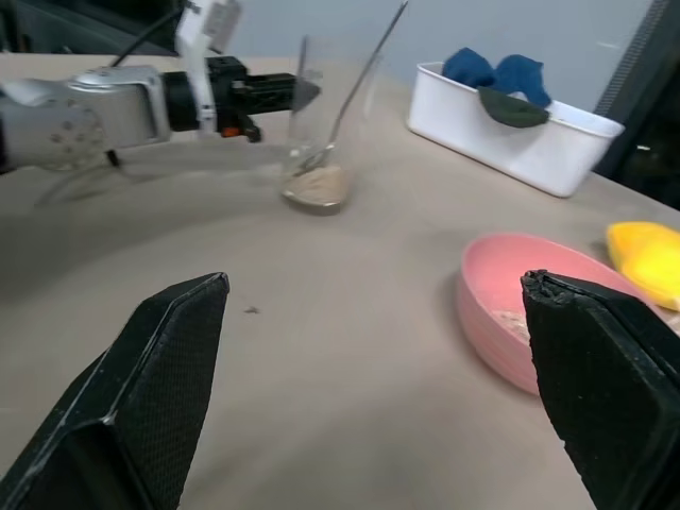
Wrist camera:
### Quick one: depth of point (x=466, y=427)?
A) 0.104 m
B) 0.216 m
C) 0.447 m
B

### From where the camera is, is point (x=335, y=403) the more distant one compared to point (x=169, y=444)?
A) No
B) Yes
B

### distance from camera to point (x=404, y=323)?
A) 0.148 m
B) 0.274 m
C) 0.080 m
B

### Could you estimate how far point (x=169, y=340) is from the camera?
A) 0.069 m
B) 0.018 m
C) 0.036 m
A

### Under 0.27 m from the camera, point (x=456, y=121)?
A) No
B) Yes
A

